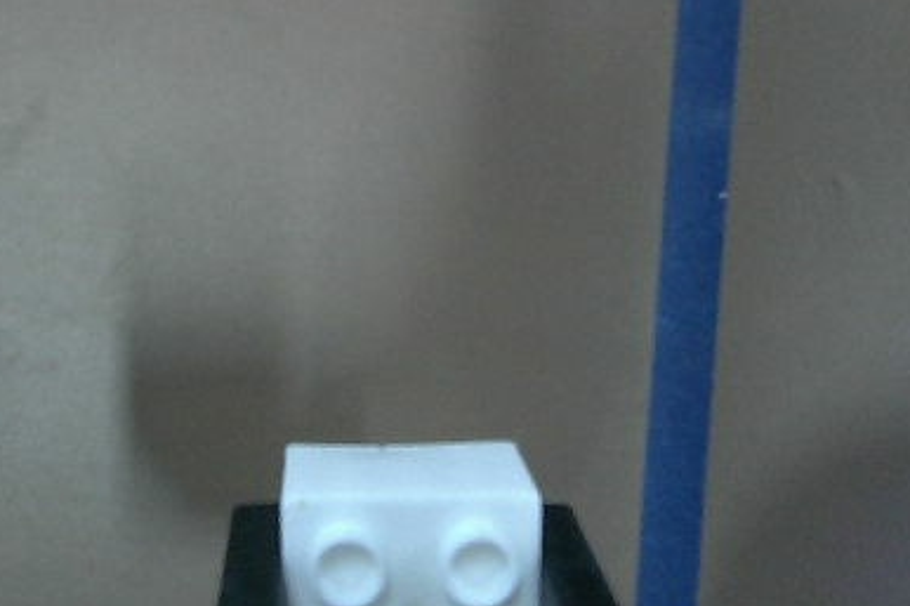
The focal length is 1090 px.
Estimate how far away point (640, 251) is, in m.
0.176
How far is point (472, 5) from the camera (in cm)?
17.3
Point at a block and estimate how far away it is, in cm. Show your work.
Position in the image: (409, 541)
Opposite edges: (286, 584), (538, 584)
Size in pixels = 538 - 286 = 252 px
Physical size ≈ 3.2 cm
Distance = focal length × physical size / size in pixels = 1090 × 3.2 / 252 = 13.8 cm
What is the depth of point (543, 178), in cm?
17.5
